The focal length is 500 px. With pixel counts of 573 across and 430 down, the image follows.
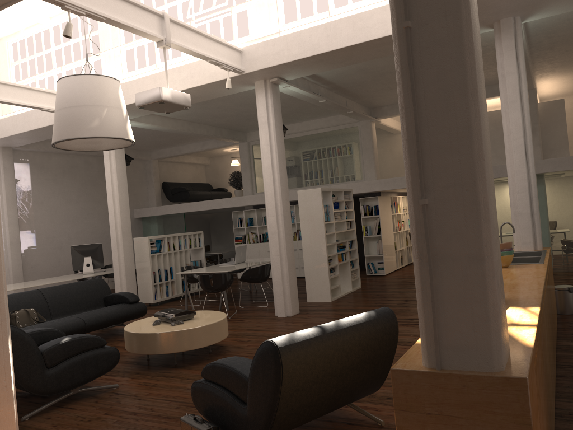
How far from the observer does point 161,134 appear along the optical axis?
17108 mm

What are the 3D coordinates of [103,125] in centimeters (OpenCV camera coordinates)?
(-303, -149, 821)

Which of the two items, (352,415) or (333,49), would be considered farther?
(333,49)

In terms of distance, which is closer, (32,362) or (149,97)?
(32,362)

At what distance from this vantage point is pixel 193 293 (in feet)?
50.9

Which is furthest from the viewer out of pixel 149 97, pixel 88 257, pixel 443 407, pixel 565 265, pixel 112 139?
pixel 88 257

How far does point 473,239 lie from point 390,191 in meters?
13.9

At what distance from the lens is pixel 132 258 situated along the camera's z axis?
12945 mm

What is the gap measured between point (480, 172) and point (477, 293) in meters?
0.62

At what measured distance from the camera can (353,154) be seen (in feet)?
54.1

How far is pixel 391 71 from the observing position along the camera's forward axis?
467 inches

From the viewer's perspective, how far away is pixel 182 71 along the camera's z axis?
34.7ft

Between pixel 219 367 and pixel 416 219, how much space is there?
2549 millimetres

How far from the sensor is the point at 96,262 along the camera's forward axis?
48.9 feet

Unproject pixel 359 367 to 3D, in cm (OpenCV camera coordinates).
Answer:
(64, 132, 432)

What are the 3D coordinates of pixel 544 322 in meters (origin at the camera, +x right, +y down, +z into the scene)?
(2.20, 0.92, 4.25)

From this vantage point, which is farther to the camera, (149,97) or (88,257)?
(88,257)

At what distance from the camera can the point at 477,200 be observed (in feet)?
8.28

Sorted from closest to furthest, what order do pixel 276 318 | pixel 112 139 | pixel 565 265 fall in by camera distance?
pixel 112 139, pixel 276 318, pixel 565 265

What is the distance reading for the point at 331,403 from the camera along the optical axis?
168 inches

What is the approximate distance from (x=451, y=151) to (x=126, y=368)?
6.54m

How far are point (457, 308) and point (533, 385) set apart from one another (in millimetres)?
604

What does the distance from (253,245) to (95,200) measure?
612 cm
